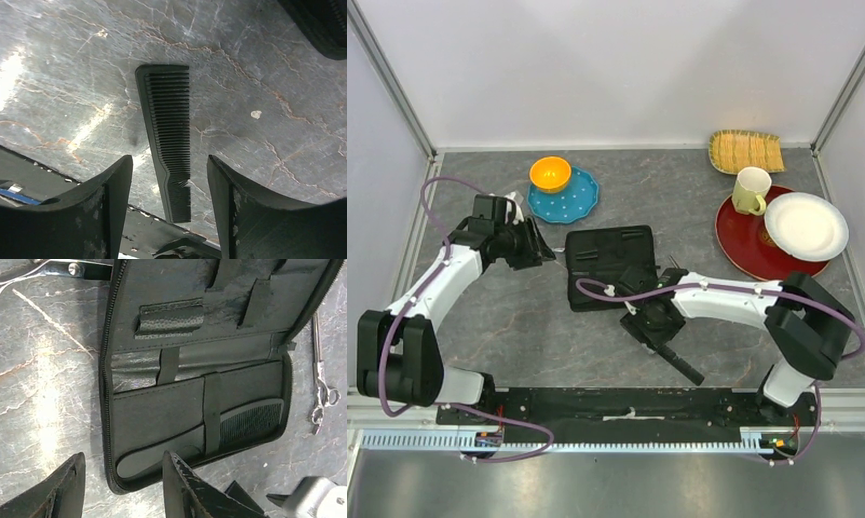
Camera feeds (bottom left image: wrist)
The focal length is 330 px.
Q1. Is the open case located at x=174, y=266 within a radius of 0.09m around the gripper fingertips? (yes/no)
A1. no

